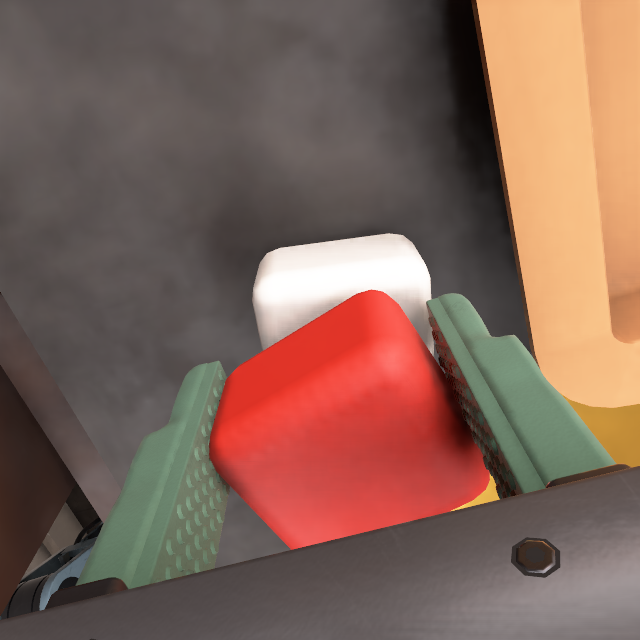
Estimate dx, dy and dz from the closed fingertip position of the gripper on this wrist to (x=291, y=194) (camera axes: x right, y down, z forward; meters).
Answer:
(-0.012, -0.052, 0.022)

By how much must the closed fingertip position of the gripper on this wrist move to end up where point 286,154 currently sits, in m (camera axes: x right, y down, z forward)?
(-0.013, -0.063, 0.016)

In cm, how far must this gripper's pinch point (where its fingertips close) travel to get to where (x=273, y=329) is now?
1.8

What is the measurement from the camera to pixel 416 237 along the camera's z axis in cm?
18.1

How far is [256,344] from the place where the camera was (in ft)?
0.645

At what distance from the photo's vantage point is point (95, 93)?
160 millimetres

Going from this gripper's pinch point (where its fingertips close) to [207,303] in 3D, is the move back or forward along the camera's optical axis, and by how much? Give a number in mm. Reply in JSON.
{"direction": "forward", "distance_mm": 37}

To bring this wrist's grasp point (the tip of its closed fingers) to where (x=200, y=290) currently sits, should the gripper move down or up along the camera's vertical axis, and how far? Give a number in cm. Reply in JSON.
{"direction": "up", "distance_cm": 2.2}

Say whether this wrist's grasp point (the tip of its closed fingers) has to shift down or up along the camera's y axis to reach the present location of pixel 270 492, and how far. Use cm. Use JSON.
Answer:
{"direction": "down", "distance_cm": 2.7}

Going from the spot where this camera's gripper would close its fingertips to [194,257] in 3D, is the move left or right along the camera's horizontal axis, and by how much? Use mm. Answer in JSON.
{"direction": "left", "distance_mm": 46}

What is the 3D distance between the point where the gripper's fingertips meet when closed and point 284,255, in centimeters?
3.7

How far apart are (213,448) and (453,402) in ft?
0.183

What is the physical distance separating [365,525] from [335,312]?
51mm

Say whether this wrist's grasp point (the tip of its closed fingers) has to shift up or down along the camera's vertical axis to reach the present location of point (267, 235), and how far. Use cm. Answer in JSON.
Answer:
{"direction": "up", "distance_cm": 4.0}

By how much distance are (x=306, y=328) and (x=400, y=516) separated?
5.0cm

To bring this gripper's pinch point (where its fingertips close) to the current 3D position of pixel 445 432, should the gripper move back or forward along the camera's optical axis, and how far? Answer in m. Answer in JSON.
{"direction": "back", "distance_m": 0.037}

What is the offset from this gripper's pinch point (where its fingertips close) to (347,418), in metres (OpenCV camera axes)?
(0.003, 0.009, -0.040)

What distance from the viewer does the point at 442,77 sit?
0.160 meters

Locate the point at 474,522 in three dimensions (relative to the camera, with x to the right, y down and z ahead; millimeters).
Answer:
(17, 23, 60)

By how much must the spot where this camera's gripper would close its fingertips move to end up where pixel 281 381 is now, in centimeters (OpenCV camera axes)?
(-1.2, 0.2, -3.1)
